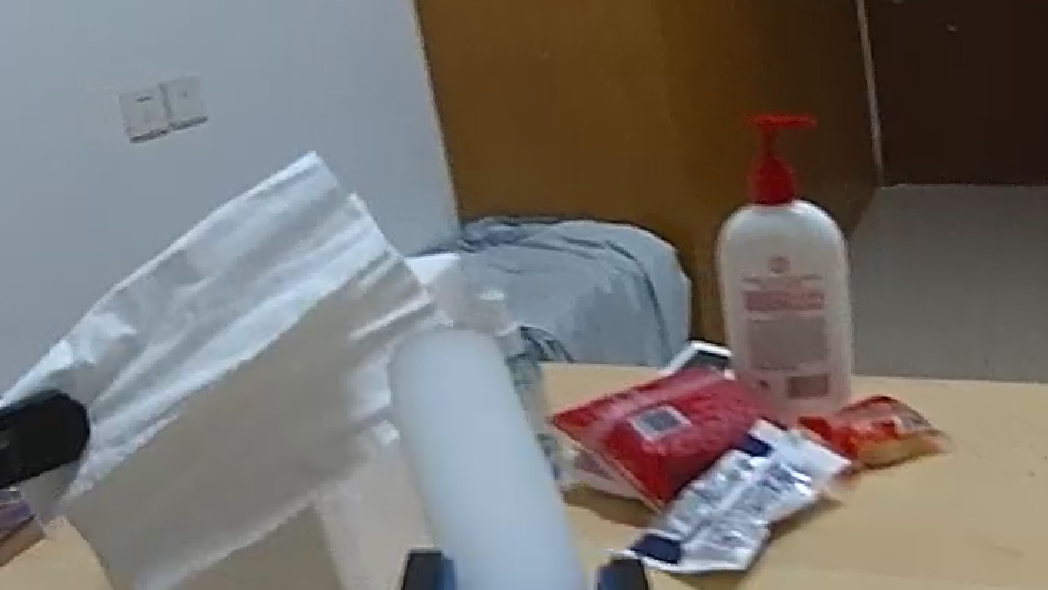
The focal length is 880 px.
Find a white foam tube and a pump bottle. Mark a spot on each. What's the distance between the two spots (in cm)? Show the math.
White foam tube: at (507, 527), depth ≈ 12.8 cm
Pump bottle: at (784, 299), depth ≈ 52.3 cm
Difference across the image ≈ 17.3 cm
Depth difference = 52.3 - 12.8 = 39.5 cm
Straight-line distance = √(difference across the image² + depth difference²) = √(17.3² + 39.5²) = 43.1 cm
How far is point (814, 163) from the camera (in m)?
2.84
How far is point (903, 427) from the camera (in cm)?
48.4
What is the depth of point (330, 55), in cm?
172.4
